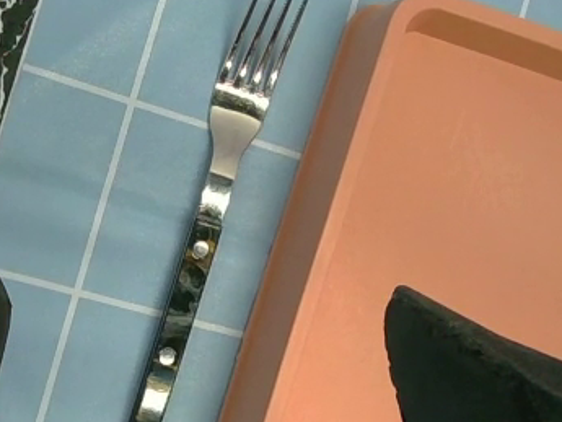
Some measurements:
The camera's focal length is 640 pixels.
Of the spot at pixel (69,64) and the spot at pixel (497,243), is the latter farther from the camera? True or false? true
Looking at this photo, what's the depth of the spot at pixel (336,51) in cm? It's 28.6 cm away.
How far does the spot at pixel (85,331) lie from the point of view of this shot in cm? 25.3 cm from the camera.
